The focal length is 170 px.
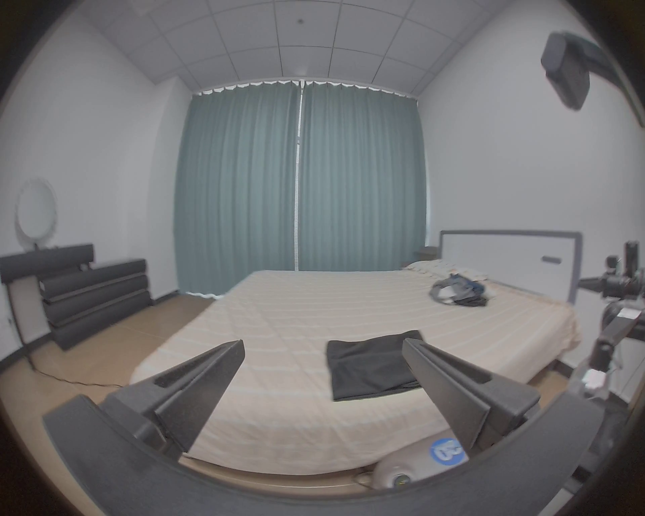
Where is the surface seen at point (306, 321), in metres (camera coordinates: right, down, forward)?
(-0.059, 0.249, 0.664)

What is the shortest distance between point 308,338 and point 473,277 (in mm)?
1440

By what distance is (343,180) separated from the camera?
194.6 cm

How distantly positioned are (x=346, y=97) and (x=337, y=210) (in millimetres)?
1614

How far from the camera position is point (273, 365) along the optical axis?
1.310 ft

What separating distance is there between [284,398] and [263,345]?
0.203 metres

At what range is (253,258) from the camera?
6.537 feet

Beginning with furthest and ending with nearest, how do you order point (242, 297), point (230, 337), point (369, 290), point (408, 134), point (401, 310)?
point (408, 134), point (369, 290), point (242, 297), point (401, 310), point (230, 337)

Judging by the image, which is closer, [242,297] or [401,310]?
[401,310]

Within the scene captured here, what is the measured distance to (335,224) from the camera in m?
2.008

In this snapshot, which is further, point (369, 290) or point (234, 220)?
point (234, 220)

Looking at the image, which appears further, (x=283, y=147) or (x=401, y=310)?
(x=283, y=147)

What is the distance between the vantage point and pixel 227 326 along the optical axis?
563 millimetres

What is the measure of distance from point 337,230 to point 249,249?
1.054 metres

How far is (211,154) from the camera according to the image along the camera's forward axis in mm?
1773

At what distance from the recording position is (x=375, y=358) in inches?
16.22

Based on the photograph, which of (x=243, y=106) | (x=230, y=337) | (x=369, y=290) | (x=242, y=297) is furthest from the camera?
(x=243, y=106)

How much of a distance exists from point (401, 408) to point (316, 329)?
38.1 centimetres

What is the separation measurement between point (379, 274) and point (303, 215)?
105.7 cm

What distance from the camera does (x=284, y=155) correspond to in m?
1.855

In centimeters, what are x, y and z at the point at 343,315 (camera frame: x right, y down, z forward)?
(9.0, 24.4, 71.6)

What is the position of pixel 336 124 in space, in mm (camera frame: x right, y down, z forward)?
(179, -1679, 1849)

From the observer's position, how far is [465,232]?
4.608ft
